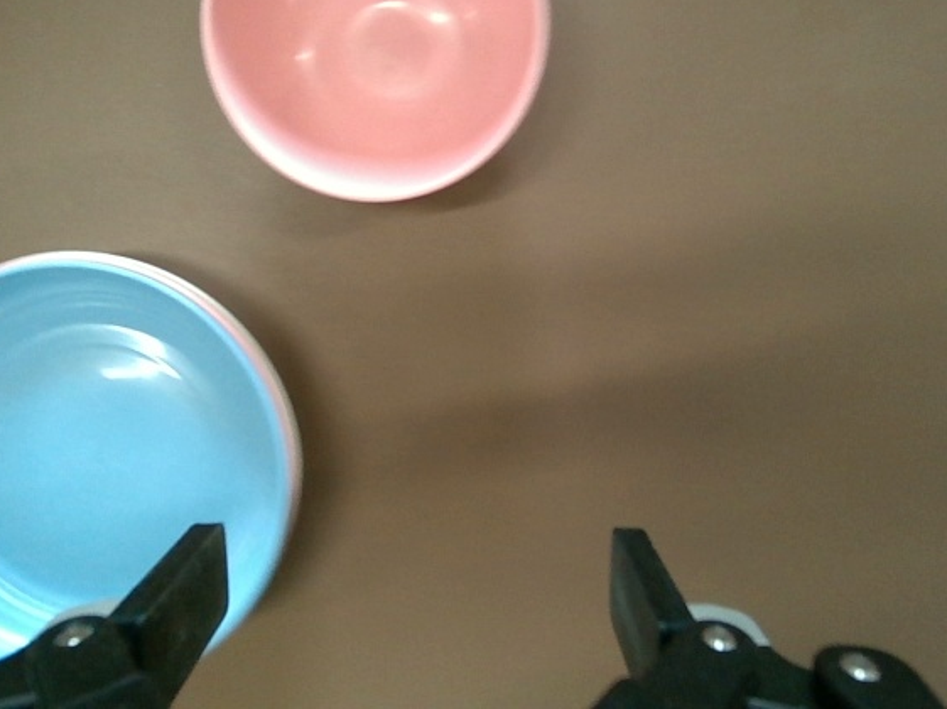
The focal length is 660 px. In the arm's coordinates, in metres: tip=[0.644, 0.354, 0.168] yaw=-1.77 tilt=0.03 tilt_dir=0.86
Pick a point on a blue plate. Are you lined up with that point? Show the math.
Blue plate: at (83, 441)
Going straight down, the gripper lands at: (452, 390)
Offset right in the image ≈ -0.185 m
Offset up in the image ≈ -0.022 m
Image right, in the arm's axes = (cos(yaw), sin(yaw)) = (cos(-1.77), sin(-1.77)) = (-0.198, -0.980)
Image up, in the arm's axes = (-sin(yaw), cos(yaw)) = (0.980, -0.198)
Move = offset right × image right + offset up × image up = -0.185 × (-0.198, -0.980) + (-0.022) × (0.980, -0.198) = (0.015, 0.186) m
New position = tip + move = (0.644, 0.354) + (0.015, 0.186) = (0.659, 0.540) m
Length of the move = √(0.015² + 0.186²) = 0.187 m
Lined up (within 0.02 m)? 0.187 ≥ 0.02, so no
